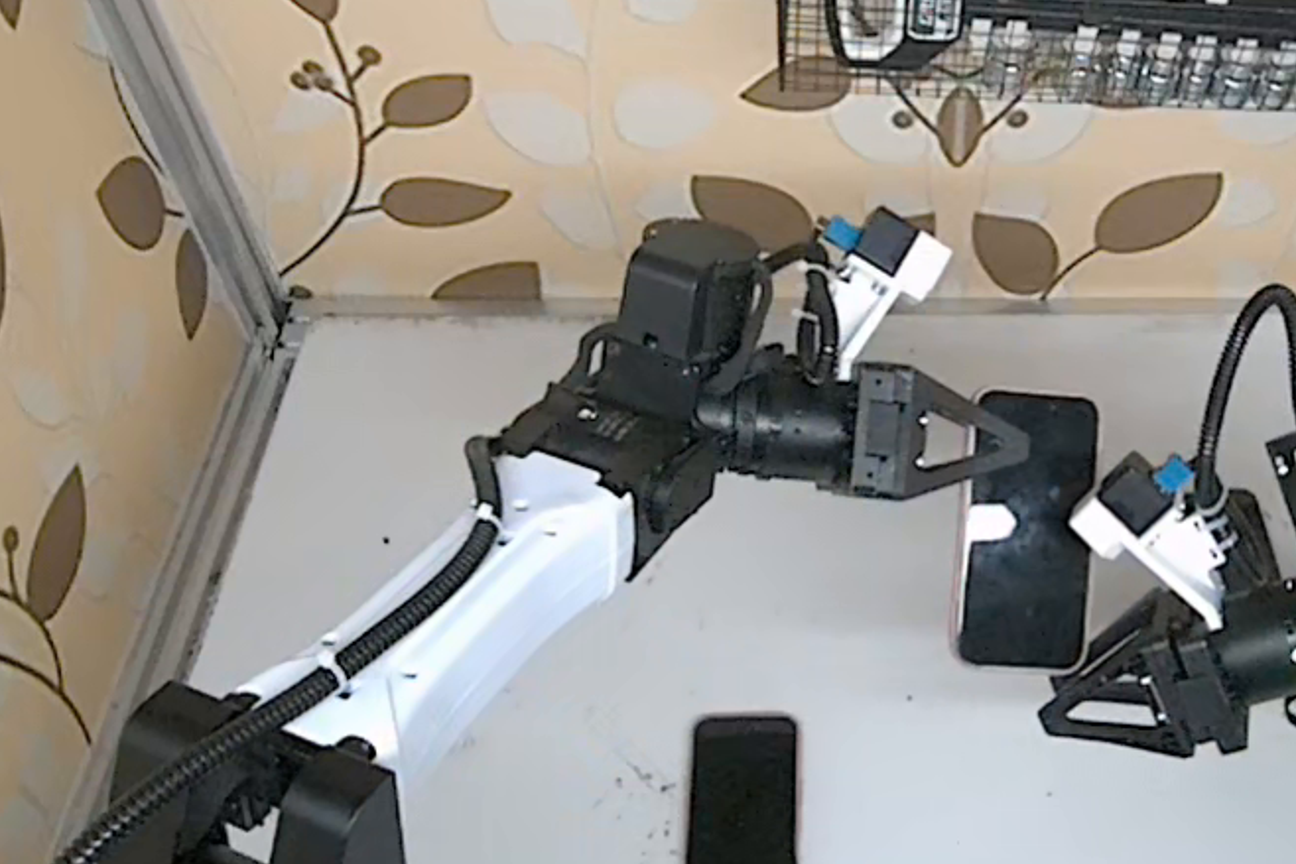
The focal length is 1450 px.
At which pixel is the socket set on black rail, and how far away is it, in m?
(1088, 16), 0.878 m
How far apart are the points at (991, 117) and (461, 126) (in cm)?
41.1
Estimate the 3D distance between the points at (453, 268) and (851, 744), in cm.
55.8
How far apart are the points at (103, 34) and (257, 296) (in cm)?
26.3
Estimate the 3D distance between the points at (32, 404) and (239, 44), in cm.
30.8
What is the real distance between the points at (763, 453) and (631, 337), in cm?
8.9
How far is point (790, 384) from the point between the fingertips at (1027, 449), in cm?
13.1
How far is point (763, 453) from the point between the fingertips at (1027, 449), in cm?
14.1
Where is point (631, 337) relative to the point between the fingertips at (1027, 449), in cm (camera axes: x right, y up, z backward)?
-19.3, 5.2, 8.5
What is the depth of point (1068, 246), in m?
1.220
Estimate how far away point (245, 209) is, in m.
1.192
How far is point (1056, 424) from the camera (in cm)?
76.2
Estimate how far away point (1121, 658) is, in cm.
72.6
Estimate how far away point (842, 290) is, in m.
0.742
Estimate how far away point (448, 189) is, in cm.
116.2
